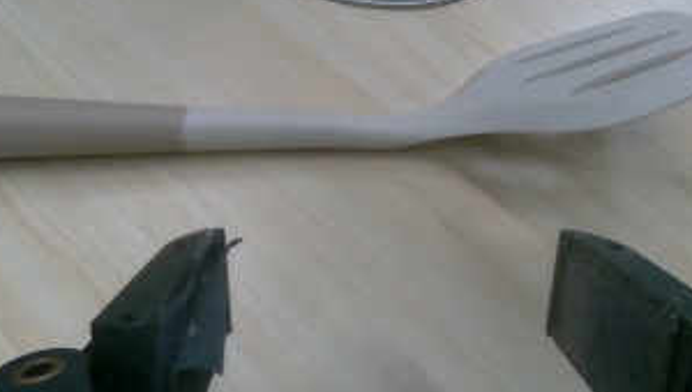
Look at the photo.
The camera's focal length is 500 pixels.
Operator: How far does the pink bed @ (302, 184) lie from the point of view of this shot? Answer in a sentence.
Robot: I can't spot any pink bed.
Operator: The spatula @ (317, 127) — depth? Tell me briefly.
Robot: About 0.171 metres from the camera.
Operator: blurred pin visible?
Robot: No.
Operator: Is the camera closer to the surface at (81, 127) than to the surface at (651, 217)?
Robot: Yes.
